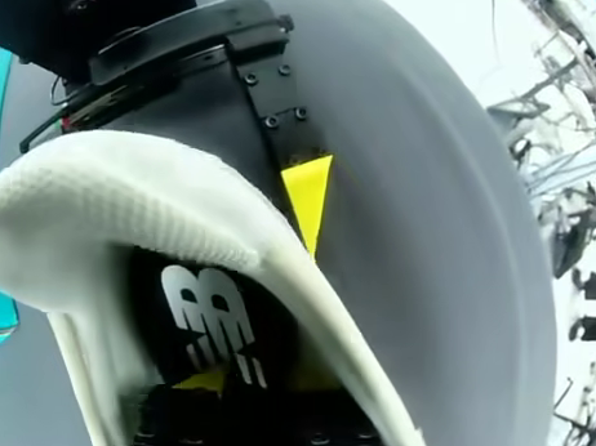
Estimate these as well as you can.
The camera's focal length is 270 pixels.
In the real scene, the spot at (421, 392) and the spot at (465, 420) are separated by 60 millimetres, point to point.
For the spot at (474, 275) versus the spot at (200, 38), the deeper object is the spot at (474, 275).
From the camera's viewpoint, the farther of the spot at (223, 360) and the spot at (308, 93) is the spot at (308, 93).
The distance from the camera to the spot at (421, 392) is 131 millimetres.
The range from the camera to the spot at (290, 116) is 97 millimetres.
From the lens, the spot at (465, 420) is about 130 millimetres away.
